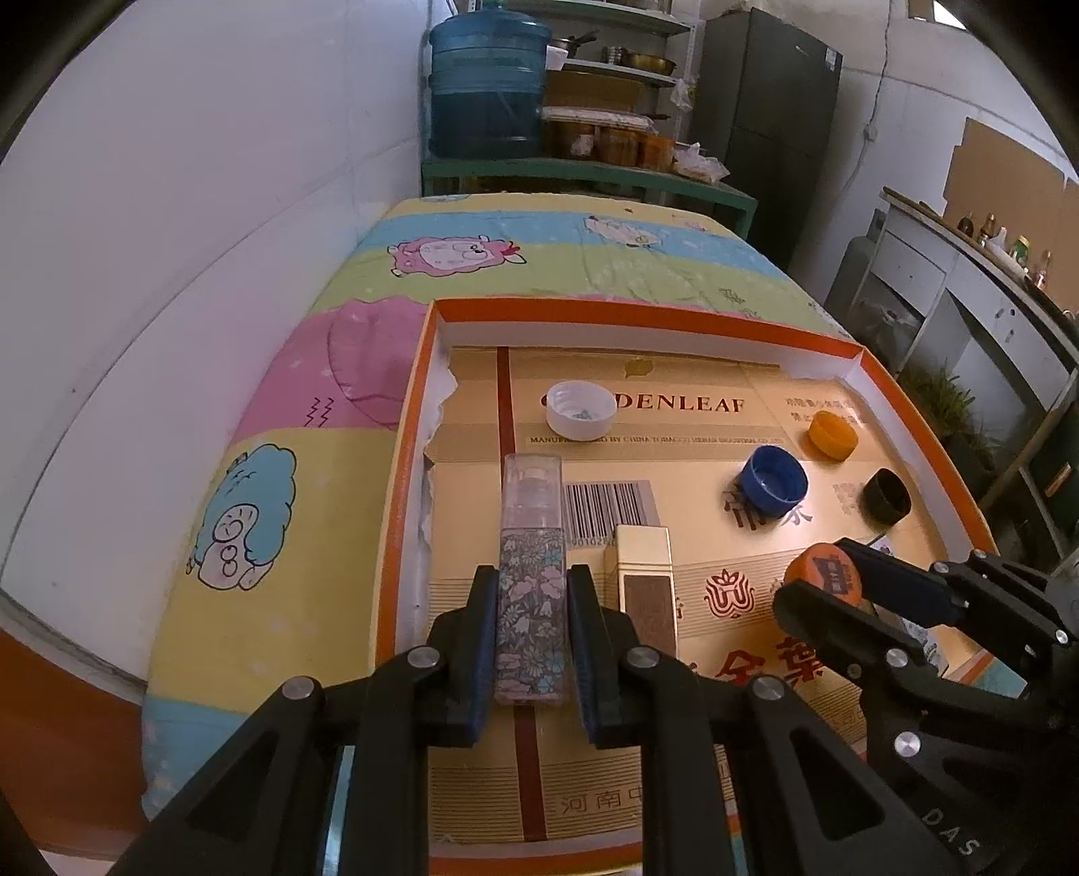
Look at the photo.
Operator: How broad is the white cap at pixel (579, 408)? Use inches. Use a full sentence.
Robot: To fit around the white cap at pixel (579, 408), the fingers should spread 1.2 inches.
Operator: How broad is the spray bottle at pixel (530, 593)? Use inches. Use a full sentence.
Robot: To fit around the spray bottle at pixel (530, 593), the fingers should spread 0.8 inches.
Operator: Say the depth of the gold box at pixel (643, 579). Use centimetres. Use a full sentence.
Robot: The gold box at pixel (643, 579) is at a depth of 11.9 centimetres.
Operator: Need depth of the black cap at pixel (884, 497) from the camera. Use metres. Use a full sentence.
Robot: From the lens, the black cap at pixel (884, 497) is about 0.156 metres away.
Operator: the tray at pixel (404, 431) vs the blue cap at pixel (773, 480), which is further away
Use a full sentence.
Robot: As for the tray at pixel (404, 431) and the blue cap at pixel (773, 480), the farther away is the blue cap.
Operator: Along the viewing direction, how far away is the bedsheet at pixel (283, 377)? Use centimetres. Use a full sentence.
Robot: The bedsheet at pixel (283, 377) is at a depth of 20.4 centimetres.
